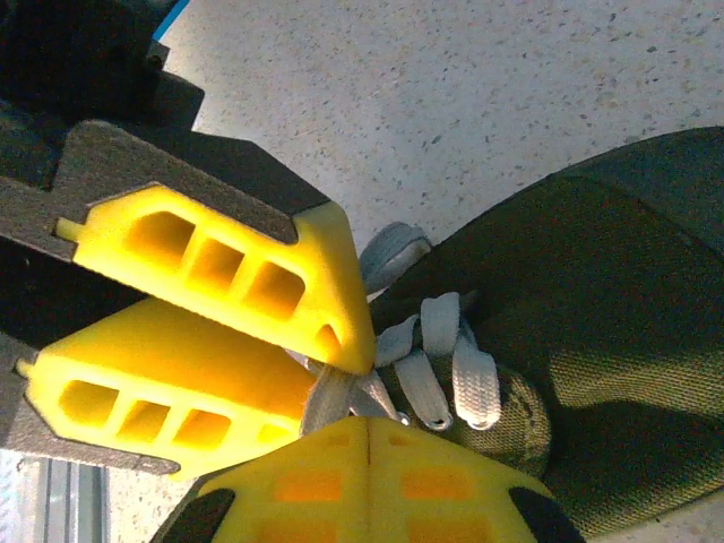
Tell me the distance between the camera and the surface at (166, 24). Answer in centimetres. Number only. 52
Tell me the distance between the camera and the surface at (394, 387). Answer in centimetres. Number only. 12
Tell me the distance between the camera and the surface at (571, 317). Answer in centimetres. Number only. 12
